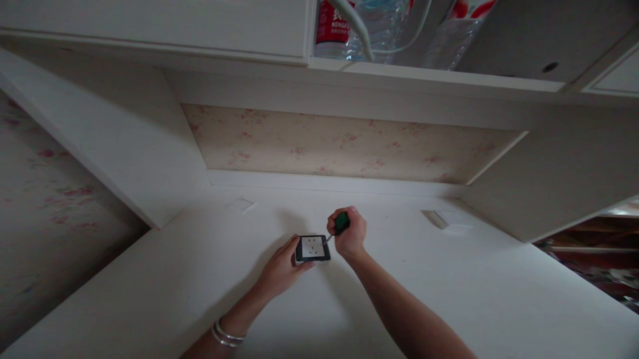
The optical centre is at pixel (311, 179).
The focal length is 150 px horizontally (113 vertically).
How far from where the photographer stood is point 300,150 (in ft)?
1.96

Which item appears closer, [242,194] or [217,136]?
[217,136]

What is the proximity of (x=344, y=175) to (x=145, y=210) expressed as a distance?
2.353 ft

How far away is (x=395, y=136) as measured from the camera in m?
0.56

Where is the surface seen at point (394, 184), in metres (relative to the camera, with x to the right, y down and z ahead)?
(0.377, 0.032, 0.703)

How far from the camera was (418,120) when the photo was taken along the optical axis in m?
0.51

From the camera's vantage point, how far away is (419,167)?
675mm

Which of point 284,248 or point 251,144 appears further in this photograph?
point 251,144

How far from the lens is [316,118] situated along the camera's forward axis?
20.18 inches

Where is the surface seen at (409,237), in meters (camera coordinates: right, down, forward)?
(0.365, 0.287, 0.570)

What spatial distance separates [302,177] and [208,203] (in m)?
0.39

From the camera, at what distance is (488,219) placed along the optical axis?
63.7 centimetres

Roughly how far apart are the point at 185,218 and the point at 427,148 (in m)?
0.94

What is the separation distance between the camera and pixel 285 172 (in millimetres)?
677

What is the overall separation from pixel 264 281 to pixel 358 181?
55.1cm

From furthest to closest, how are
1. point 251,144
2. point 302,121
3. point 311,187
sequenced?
point 311,187 > point 251,144 > point 302,121

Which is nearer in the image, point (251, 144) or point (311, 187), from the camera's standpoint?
point (251, 144)

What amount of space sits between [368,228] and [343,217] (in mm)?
379

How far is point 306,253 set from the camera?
0.38 m

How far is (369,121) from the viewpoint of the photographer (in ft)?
1.71

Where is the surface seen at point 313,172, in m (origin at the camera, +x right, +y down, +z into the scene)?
(0.012, -0.036, 0.680)

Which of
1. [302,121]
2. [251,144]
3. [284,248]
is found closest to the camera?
[284,248]

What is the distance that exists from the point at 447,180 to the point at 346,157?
538 millimetres
